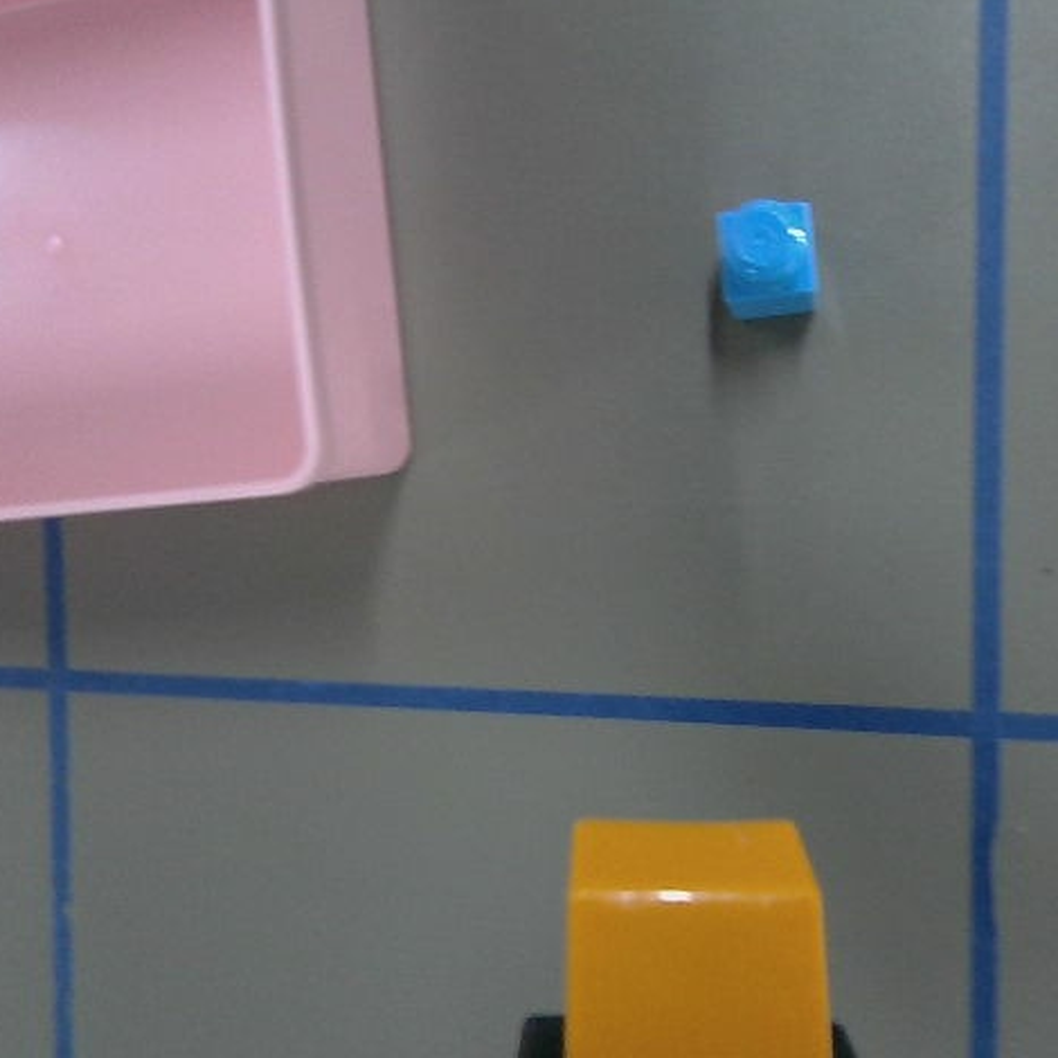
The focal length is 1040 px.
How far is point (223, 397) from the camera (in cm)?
44.3
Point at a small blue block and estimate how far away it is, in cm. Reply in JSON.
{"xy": [768, 235], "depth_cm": 34.1}
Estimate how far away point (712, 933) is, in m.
0.141
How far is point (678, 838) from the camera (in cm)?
15.6
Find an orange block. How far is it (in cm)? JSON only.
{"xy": [694, 917], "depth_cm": 14.2}
